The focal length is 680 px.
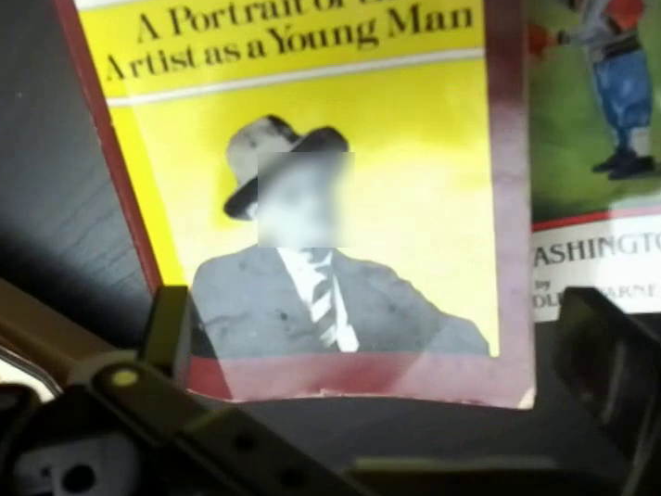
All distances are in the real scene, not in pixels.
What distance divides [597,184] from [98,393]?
13.5cm

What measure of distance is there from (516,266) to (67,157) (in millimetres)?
132

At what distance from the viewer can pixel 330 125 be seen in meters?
0.16

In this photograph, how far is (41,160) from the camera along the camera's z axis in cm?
20.1

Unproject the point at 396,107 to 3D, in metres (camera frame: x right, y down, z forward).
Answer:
(0.014, -0.031, 0.154)

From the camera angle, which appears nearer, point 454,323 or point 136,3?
point 136,3

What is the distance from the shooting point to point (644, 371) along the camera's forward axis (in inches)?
5.31

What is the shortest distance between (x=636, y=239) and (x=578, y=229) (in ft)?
0.05

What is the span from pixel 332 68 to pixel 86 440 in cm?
9.3

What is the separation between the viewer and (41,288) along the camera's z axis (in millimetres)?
226

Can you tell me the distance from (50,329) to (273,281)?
0.302 feet

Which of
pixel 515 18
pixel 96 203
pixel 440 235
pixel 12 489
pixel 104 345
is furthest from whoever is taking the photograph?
pixel 104 345

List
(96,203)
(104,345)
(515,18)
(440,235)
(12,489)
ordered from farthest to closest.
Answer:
(104,345)
(96,203)
(440,235)
(515,18)
(12,489)

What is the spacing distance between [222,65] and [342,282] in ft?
0.20

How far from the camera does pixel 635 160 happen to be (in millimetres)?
179

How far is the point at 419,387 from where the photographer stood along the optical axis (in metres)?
0.19

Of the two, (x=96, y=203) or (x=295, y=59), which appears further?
(x=96, y=203)

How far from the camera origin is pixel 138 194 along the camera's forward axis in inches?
6.78

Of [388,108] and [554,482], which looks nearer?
[554,482]

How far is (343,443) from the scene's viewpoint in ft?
0.82

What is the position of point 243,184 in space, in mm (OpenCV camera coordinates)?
(-22, -16, 168)

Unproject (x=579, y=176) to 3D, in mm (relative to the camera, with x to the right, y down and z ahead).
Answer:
(62, -18, 182)

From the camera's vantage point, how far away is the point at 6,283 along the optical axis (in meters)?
0.22
